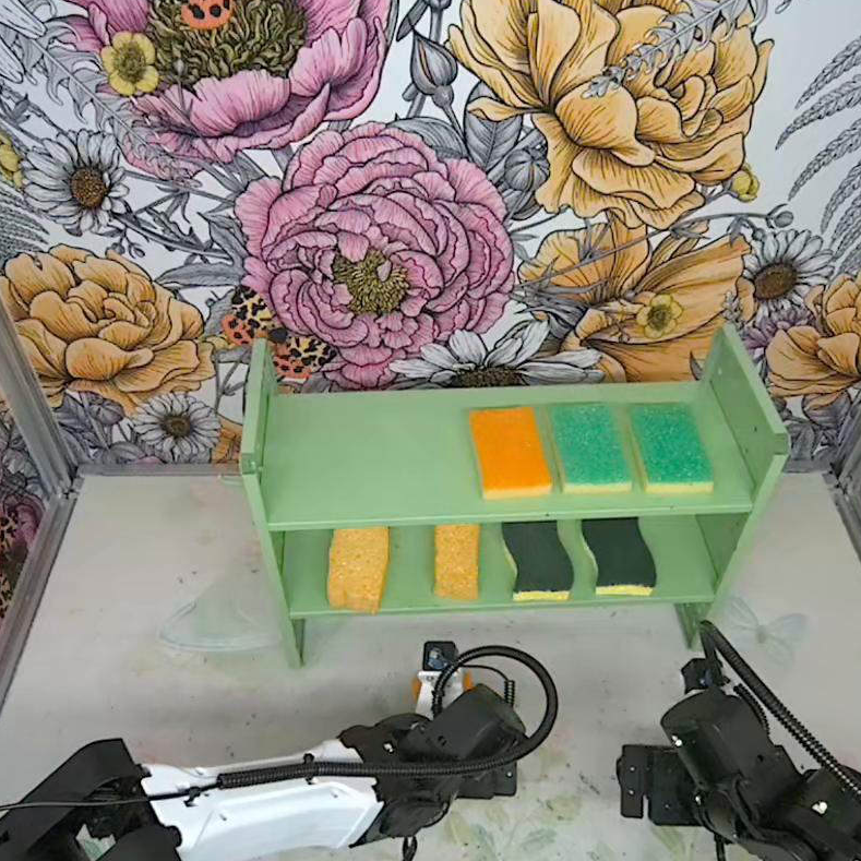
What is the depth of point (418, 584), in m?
0.94
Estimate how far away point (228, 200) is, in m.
0.98
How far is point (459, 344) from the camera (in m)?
1.13
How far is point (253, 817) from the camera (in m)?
0.52
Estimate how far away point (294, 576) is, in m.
0.95
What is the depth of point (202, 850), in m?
0.49
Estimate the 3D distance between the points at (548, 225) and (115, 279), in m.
0.55
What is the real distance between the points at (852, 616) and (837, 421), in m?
0.32
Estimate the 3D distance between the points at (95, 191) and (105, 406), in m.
0.33
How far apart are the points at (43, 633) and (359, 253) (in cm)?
62.6
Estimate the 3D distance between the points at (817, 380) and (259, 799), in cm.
101.2
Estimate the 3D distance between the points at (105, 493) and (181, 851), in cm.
87.9
